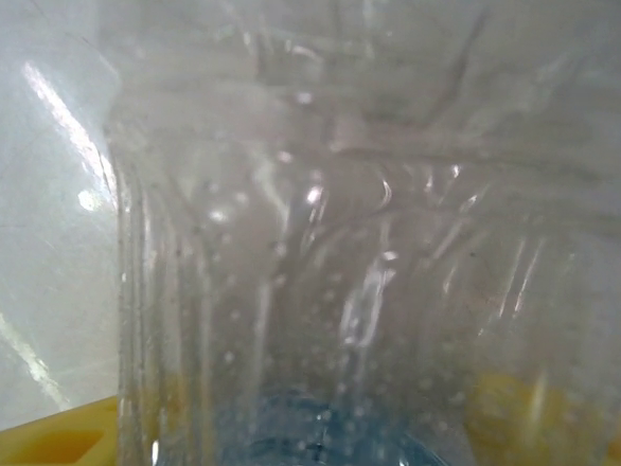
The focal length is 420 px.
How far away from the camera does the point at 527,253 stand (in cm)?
8.4

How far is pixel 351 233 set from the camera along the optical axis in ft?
0.273

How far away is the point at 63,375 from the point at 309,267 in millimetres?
65

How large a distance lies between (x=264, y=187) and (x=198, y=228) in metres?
0.015

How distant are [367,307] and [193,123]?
51 mm

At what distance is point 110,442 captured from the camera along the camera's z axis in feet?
0.213

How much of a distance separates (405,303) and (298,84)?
4.8cm

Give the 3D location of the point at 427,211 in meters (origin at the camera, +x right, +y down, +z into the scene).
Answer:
(0.023, -0.004, 0.082)

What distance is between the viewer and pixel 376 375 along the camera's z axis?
0.273 feet

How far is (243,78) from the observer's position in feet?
0.261

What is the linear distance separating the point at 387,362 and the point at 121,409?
0.051 m

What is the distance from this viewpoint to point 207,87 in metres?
0.080

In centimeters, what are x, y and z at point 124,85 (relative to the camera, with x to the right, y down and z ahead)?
(-3.6, -2.9, 8.2)

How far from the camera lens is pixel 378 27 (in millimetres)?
76

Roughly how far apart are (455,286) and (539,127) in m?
0.035

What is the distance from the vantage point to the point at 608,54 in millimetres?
75

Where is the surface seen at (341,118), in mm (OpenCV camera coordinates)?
(6, -22, 80)

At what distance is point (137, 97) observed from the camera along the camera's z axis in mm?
82
